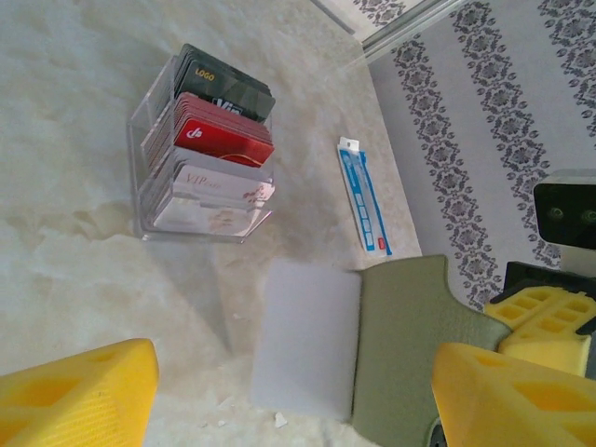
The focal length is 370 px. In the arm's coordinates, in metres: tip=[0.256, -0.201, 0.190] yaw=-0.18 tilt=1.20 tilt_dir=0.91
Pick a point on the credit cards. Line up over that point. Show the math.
Credit cards: pixel (222, 140)
Going straight down, the gripper lands at: (37, 393)
Error right in the picture ~ 0.046 m
Error up in the picture ~ 0.171 m
Picture right, in the arm's axes = (cos(yaw), sin(yaw)) = (cos(-0.18), sin(-0.18)) = (0.984, -0.179)
Picture up, in the arm's axes = (-sin(yaw), cos(yaw)) = (0.179, 0.984)
Move = error right * picture right + error up * picture up = 0.046 * (0.984, -0.179) + 0.171 * (0.179, 0.984) = (0.076, 0.160) m
Target = tip + move = (0.256, -0.201) + (0.076, 0.160) = (0.332, -0.041) m
Distance to move = sqrt(0.076**2 + 0.160**2) = 0.177 m
Already lined up (within 0.02 m)? 0.177 >= 0.02, so no
